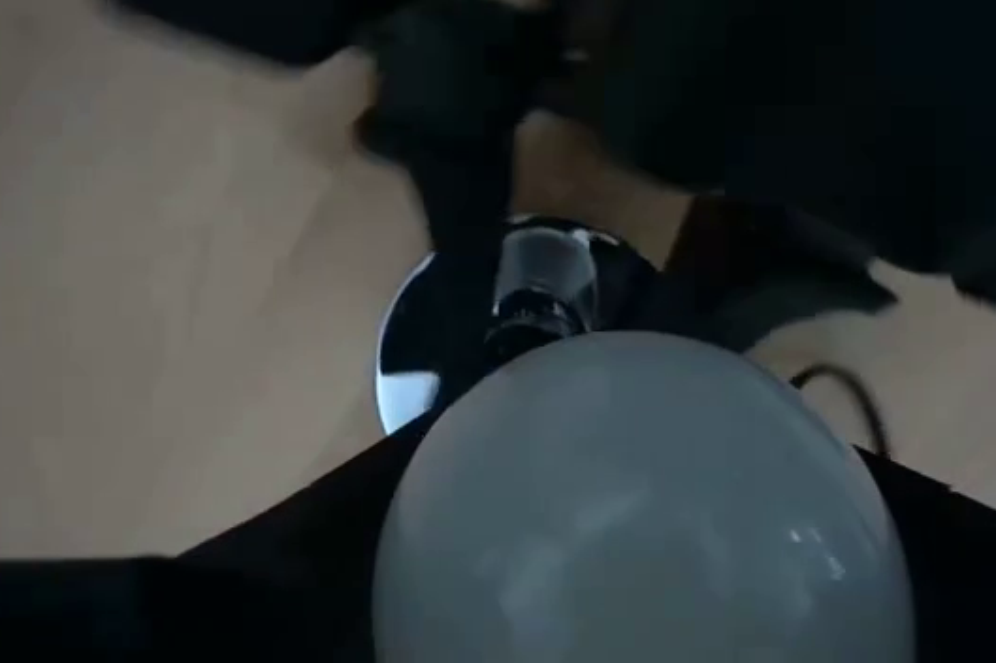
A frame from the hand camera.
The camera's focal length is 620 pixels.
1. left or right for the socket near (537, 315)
Left
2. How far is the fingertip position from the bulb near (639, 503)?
0.046 m
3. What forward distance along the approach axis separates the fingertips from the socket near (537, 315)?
0.069 m
